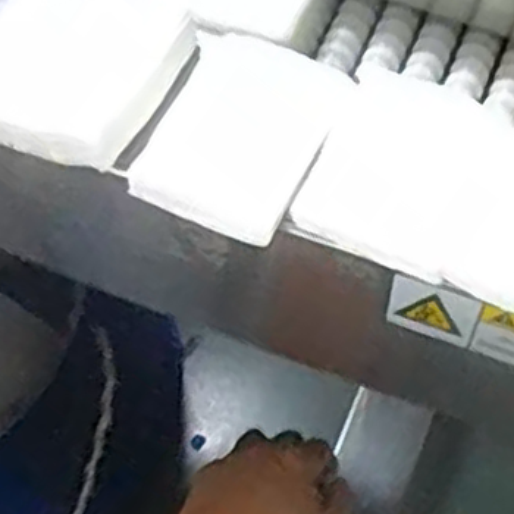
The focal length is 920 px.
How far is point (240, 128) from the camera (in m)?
0.427
